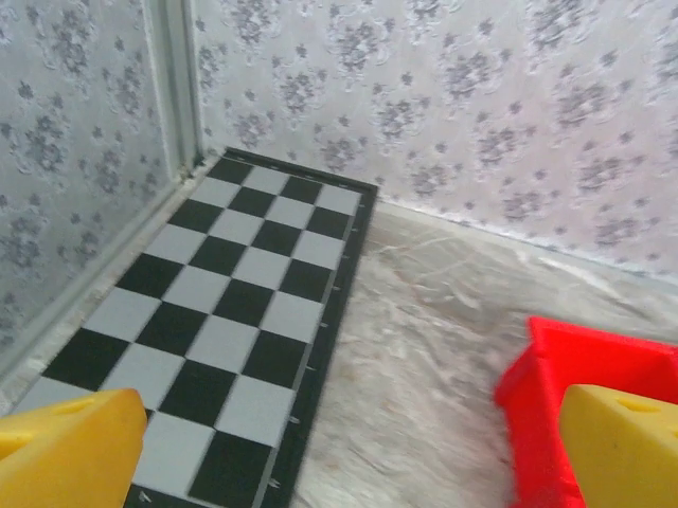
Input: Please tell me the depth of point (540, 336) as seen from the camera.
Output: About 30.7 centimetres.
Input: distance from camera to point (534, 29)?
Output: The camera is 37.8 centimetres from point (534, 29).
Input: Is point (440, 219) farther from the camera than point (284, 483), or is it the other way around?
Output: Point (440, 219).
Input: Tell me the distance from the camera to point (560, 282).
Output: That's 46.7 centimetres.
